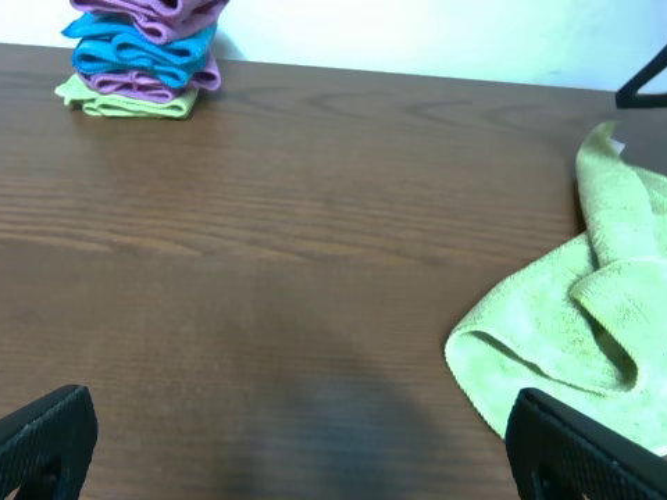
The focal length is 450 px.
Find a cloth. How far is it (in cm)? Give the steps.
Location: (97, 104)
Opposite edges: (54, 91), (191, 107)
Span in the image = √((191 − 54)² + (107 − 91)²) = 138 px
Actual span ≈ 13.9 cm
Distance from the camera = focal length × actual span / span in the image = 450 × 13.9 / 138 = 45.3 cm
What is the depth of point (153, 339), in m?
0.266
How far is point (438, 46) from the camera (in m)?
0.582
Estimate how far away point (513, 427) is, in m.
0.094
